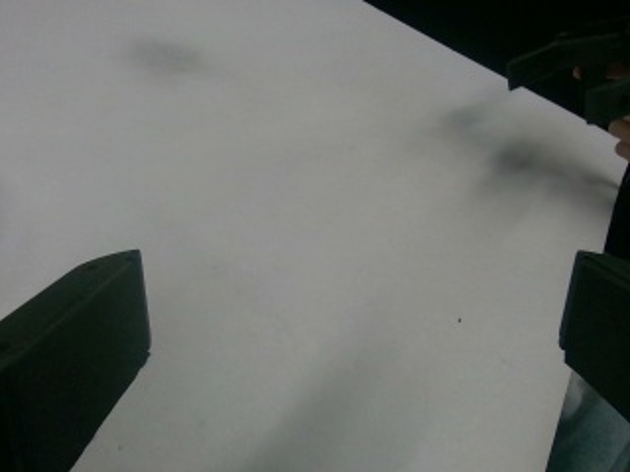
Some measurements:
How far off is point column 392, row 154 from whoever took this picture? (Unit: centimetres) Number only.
32.9
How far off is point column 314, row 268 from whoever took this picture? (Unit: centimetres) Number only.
22.3
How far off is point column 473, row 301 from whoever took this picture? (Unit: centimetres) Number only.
24.1
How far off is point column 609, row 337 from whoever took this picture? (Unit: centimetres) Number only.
7.6
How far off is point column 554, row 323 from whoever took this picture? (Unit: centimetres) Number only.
24.8
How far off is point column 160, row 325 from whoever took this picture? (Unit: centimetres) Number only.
17.7
